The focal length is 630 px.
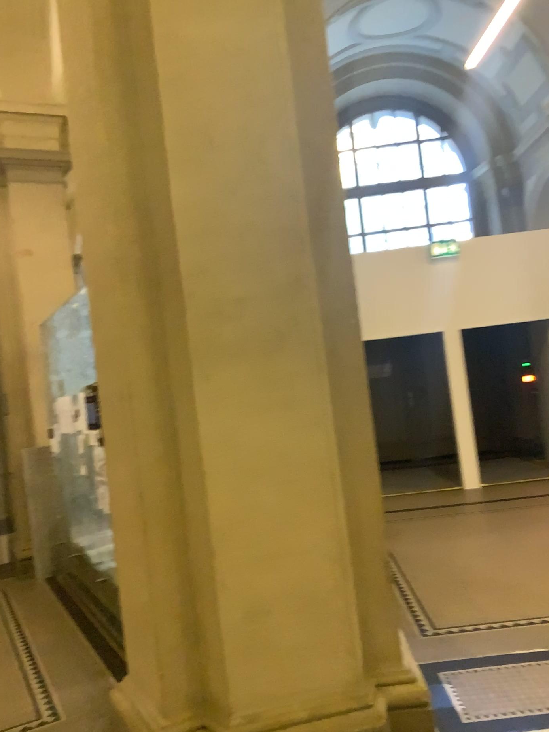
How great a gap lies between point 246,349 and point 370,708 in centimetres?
156

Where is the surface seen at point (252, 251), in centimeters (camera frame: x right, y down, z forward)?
(-9, -48, 263)

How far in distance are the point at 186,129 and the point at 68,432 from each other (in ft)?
9.19

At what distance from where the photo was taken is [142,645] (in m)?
2.62

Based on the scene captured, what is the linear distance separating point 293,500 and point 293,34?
6.77 ft

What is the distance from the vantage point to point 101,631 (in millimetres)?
4239

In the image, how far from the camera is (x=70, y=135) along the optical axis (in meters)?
3.03

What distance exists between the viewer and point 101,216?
8.94 ft

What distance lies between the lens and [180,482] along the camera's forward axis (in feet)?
8.67

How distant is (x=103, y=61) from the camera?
2.69 m

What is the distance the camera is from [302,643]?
260 cm

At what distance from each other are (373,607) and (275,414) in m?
0.97

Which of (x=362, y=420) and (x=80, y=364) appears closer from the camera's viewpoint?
(x=362, y=420)

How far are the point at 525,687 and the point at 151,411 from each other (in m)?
2.20

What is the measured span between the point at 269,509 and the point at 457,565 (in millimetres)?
2836

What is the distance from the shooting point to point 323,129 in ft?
9.58

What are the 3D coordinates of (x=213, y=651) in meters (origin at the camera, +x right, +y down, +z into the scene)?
(-0.24, 1.14, 2.54)

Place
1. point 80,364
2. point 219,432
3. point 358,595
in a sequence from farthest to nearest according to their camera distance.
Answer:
point 80,364
point 358,595
point 219,432

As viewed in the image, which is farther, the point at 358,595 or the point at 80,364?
the point at 80,364

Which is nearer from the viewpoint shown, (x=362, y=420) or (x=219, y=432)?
(x=219, y=432)

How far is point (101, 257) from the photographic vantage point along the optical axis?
8.92ft

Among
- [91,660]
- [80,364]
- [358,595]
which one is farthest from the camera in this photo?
[80,364]

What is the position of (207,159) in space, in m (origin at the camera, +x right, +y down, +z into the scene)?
(-0.28, -0.85, 2.61)
